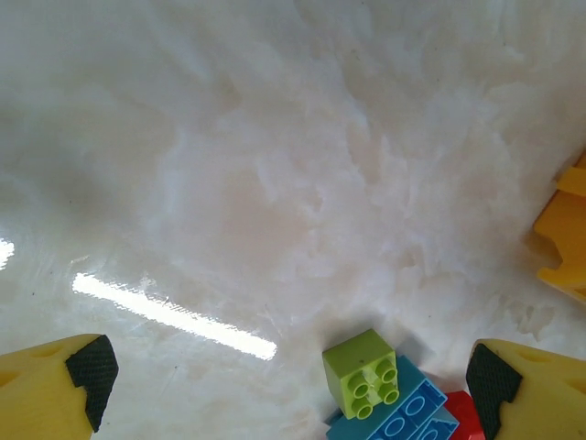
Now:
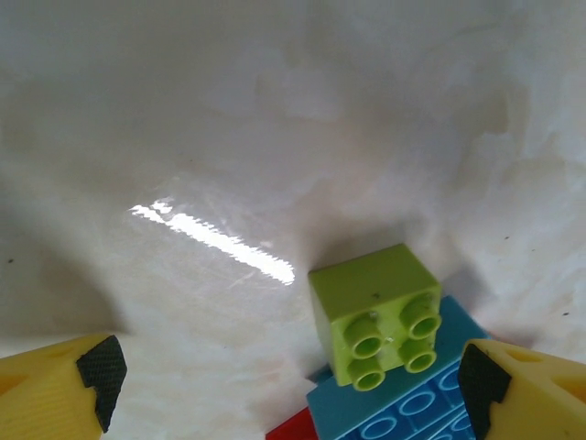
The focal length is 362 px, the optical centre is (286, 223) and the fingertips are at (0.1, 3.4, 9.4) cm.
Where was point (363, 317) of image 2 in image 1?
[356, 374]
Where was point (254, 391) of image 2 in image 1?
[293, 435]
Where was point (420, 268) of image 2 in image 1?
[383, 341]
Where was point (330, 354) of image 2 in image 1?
[341, 399]
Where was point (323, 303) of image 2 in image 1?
[334, 369]
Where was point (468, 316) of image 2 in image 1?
[415, 366]
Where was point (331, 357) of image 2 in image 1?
[341, 401]
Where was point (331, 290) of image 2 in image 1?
[337, 361]
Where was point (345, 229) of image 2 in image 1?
[340, 326]
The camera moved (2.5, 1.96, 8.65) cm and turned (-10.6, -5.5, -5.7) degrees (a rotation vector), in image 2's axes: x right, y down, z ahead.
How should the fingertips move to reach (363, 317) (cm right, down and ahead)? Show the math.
Match in image 1: (356, 374)
Lens distortion: small
Corrected for the turn = (356, 374) rotated by (10.6, 5.5, 5.7) degrees = (376, 310)
Shift in x = 376 - 363 = 13 px
Pixels from centre = 376 - 286 = 90 px
Depth = (focal length * move right - pixels from centre * move ahead) / shift = (362 * 2.5 - 90 * 8.65) / 13 = (905 - 778.5) / 13 = 126.5 / 13 = 9.7 cm
Right of the camera = (x - centre x) * depth / focal length = (363 - 286) * 9.7 / 362 = 2.1 cm
Down from the camera = (y - centre y) * depth / focal length = (317 - 223) * 9.7 / 362 = 2.5 cm
Offset = (right, down, depth) - fingertips = (2.1, 2.5, 9.7) - (0.1, 3.4, 9.4) = (2.0, -0.9, 0.3) cm
Between the fingers? maybe
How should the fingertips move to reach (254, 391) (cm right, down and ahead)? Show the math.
Match in image 1: (293, 435)
Lens distortion: small
Corrected for the turn = (293, 435) rotated by (10.6, 5.5, 5.7) degrees = (310, 355)
Shift in x = 310 - 254 = 56 px
Pixels from centre = 310 - 286 = 24 px
Depth = (focal length * move right - pixels from centre * move ahead) / shift = (362 * 2.5 - 24 * 8.65) / 56 = (905 - 207.6) / 56 = 697.4 / 56 = 12.5 cm
Right of the camera = (x - centre x) * depth / focal length = (254 - 286) * 12.5 / 362 = -1.1 cm
Down from the camera = (y - centre y) * depth / focal length = (391 - 223) * 12.5 / 362 = 5.8 cm
Offset = (right, down, depth) - fingertips = (-1.1, 5.8, 12.5) - (0.1, 3.4, 9.4) = (-1.2, 2.4, 3.1) cm
Between the fingers? no
